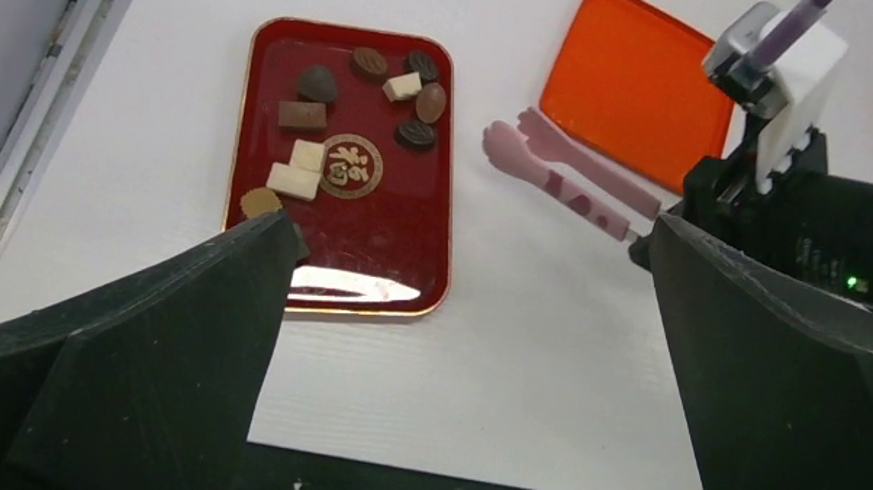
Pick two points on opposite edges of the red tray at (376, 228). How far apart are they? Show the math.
Physical size ~ 23.7 cm
Edge pixels: (334, 310), (348, 28)
Apparent size = sqrt((348 - 334)**2 + (310 - 28)**2) = 282 px
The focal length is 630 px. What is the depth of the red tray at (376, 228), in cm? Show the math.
Depth = focal length * physical size / apparent size = 630 * 23.7 / 282 = 52.9 cm
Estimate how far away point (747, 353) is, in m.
0.093
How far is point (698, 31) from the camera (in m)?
0.670
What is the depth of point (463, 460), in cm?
45.4
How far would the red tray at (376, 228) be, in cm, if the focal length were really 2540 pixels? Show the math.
Depth = focal length * physical size / apparent size = 2540 * 23.7 / 282 = 213.5 cm
